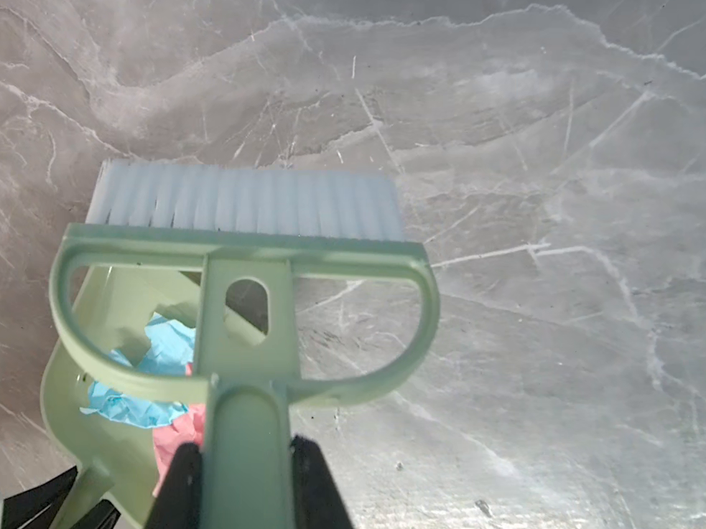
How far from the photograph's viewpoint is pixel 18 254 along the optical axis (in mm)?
368

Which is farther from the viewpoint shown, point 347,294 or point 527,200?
point 347,294

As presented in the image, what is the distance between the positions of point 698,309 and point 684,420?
43 millimetres

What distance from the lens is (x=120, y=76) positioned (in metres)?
0.319

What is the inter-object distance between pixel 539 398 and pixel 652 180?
103 millimetres

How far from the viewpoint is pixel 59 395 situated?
0.274m

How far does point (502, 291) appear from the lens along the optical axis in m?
0.257

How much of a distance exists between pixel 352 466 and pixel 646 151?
20.3 centimetres

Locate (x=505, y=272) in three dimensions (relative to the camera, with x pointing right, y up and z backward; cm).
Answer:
(7.0, -0.1, -25.6)

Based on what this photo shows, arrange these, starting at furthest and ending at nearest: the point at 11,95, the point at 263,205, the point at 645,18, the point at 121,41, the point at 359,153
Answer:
the point at 11,95 > the point at 121,41 > the point at 359,153 > the point at 645,18 > the point at 263,205

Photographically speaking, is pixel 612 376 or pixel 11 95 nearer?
pixel 612 376

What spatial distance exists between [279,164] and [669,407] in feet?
0.679

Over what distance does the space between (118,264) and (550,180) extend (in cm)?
19.7

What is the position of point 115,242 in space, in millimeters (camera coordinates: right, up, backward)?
(-68, 5, -129)

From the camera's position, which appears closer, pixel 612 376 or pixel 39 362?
pixel 612 376

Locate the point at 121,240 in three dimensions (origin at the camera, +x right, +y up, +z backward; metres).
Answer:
(-0.067, 0.006, -0.129)

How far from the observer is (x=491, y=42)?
0.805ft

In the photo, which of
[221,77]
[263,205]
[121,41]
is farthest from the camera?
[121,41]

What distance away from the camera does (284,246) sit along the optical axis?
135mm

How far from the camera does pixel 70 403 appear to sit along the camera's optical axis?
0.280 metres

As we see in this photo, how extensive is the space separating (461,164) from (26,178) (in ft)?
1.126

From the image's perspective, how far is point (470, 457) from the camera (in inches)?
10.67

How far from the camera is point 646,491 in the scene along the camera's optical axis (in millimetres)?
250
